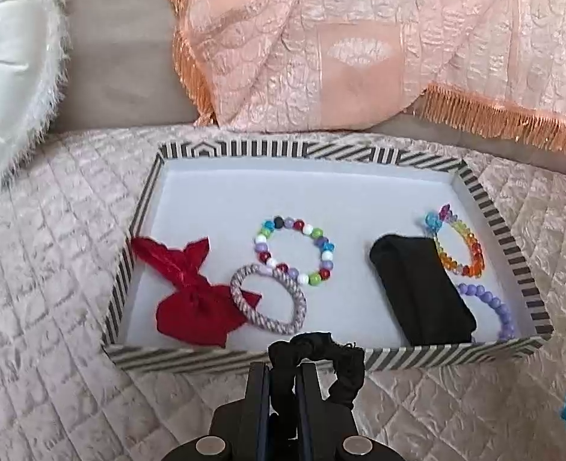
### Depth comparison between point column 130, row 443 and point column 387, row 240: which is farther?
point column 387, row 240

### Of the two, point column 402, row 141 and point column 239, row 200, which is closest to the camera?
point column 239, row 200

### distance from camera to point column 115, row 132?
around 49.3 cm

### What's the camera depth reading for point column 11, row 355?
around 22.5 cm

### What's the straight distance from point column 130, row 443 over to point column 402, row 141?
around 46.4 cm

